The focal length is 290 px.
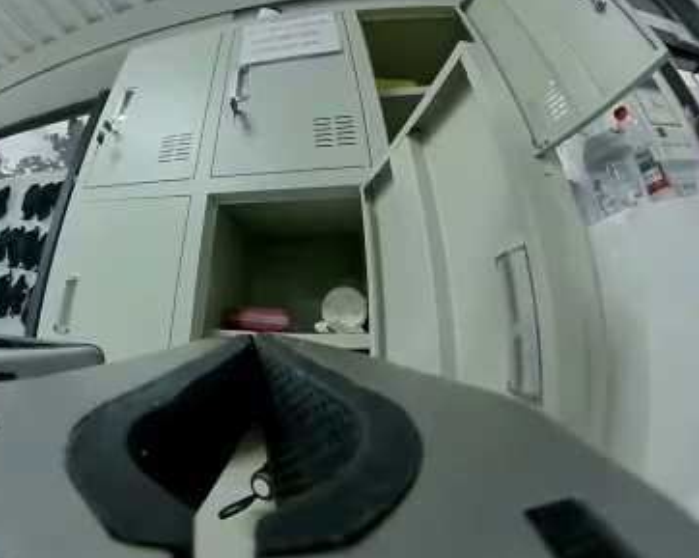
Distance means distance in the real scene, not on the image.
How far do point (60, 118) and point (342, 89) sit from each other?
2.395 metres

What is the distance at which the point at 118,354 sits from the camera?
0.360m

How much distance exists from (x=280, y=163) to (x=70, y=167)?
165.4cm

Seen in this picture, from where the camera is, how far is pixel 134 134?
1.378 feet

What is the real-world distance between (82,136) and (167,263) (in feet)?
5.577

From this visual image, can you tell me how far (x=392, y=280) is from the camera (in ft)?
1.227

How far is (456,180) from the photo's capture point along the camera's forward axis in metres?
0.253

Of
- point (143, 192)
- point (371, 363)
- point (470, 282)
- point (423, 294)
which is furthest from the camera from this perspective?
point (143, 192)

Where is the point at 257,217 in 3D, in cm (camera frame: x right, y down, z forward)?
(-18.9, -12.5, 58.4)

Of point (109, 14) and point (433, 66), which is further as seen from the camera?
point (109, 14)

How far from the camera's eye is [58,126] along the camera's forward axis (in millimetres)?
1239

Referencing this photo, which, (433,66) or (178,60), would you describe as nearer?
(178,60)

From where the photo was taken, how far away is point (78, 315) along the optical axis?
1.186 feet

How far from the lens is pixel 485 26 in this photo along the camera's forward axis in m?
0.477

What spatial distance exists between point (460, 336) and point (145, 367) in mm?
237

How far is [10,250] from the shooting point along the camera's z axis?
1.057 meters

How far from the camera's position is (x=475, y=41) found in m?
0.510

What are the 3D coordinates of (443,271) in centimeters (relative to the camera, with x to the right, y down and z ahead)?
(8.3, -0.5, 27.3)

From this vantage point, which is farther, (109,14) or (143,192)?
(109,14)

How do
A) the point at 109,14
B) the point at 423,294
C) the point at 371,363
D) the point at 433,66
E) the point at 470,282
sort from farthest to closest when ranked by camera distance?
1. the point at 109,14
2. the point at 433,66
3. the point at 423,294
4. the point at 470,282
5. the point at 371,363

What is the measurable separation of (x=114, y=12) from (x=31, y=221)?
150.0cm

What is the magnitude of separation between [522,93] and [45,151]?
8.658 ft

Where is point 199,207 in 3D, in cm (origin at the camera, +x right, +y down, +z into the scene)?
(-23.0, -10.4, 40.4)
